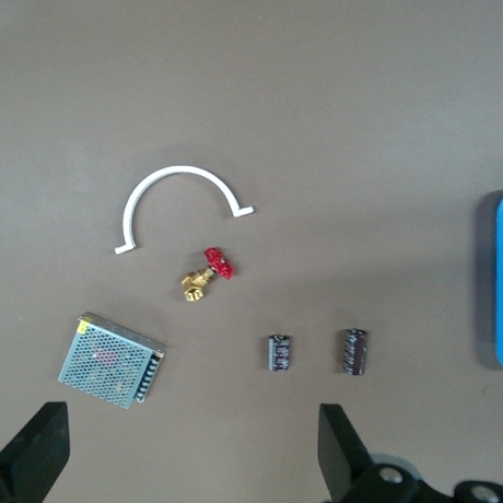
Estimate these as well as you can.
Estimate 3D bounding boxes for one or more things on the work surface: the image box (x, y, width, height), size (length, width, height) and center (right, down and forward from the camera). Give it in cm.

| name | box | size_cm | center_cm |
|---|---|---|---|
| white curved handle | [115, 166, 140, 88] | [19.6, 9.2, 2.2] | [-10.7, -7.0, 58.9] |
| brass valve | [182, 247, 52, 55] | [7.7, 4.7, 4.1] | [-6.7, 3.2, 59.2] |
| metal power supply | [58, 313, 107, 96] | [12.6, 11.3, 3.7] | [-20.1, 16.0, 60.1] |

